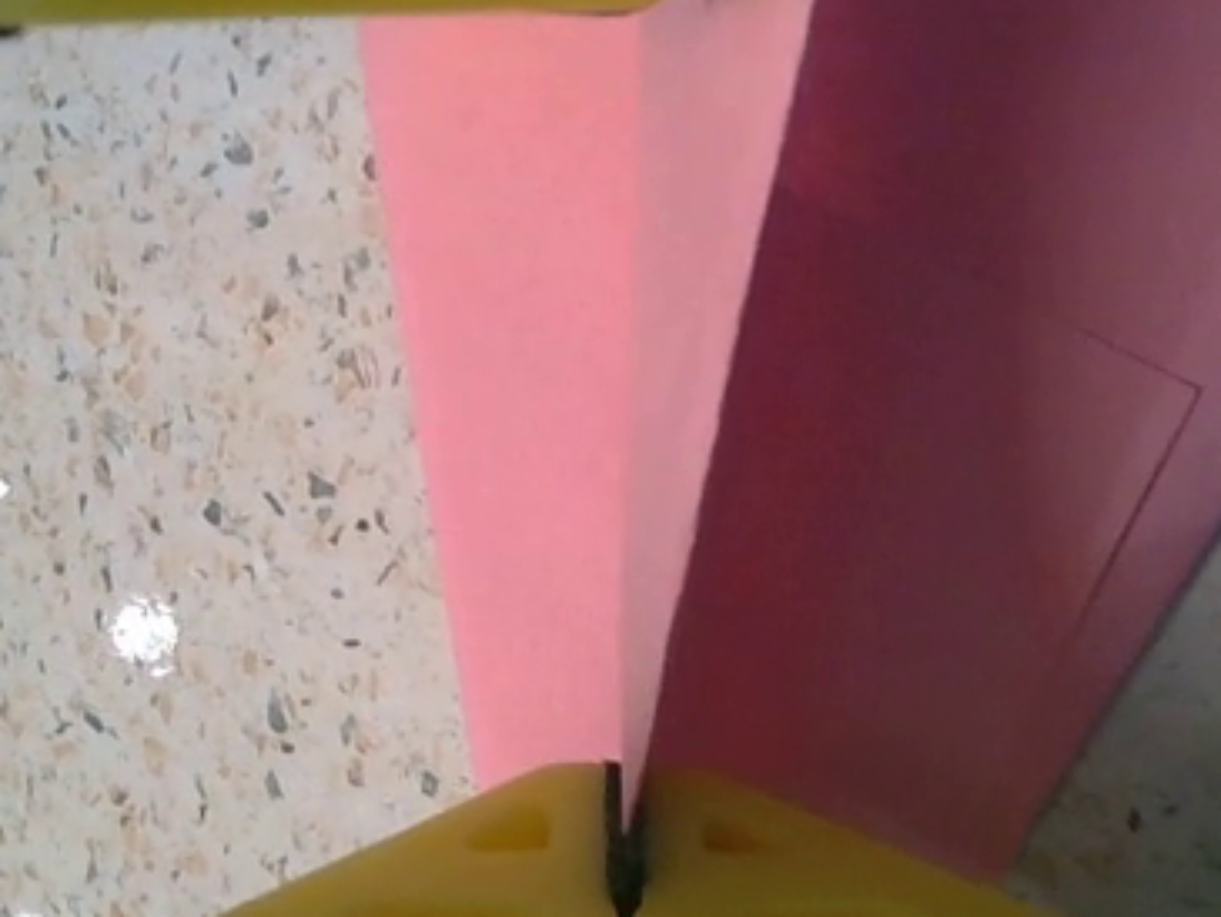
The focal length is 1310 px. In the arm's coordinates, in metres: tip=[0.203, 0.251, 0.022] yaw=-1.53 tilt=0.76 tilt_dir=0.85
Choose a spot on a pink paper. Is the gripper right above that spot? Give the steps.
Pink paper: pixel (1008, 205)
Where the gripper would land: (738, 784)
Error right in the picture ≈ 0.023 m
Error up in the picture ≈ 0.045 m
Picture right, in the arm's axes = (cos(yaw), sin(yaw)) = (cos(-1.53), sin(-1.53)) = (0.041, -0.999)
Picture up, in the arm's axes = (-sin(yaw), cos(yaw)) = (0.999, 0.041)
Move = error right × picture right + error up × picture up = 0.023 × (0.041, -0.999) + 0.045 × (0.999, 0.041) = (0.046, -0.021) m
Goal = tip + move = (0.203, 0.251) + (0.046, -0.021) = (0.249, 0.230) m
Length of the move = √(0.046² + (-0.021)²) = 0.051 m
Lined up (within 0.02 m)? 0.051 ≥ 0.02, so no
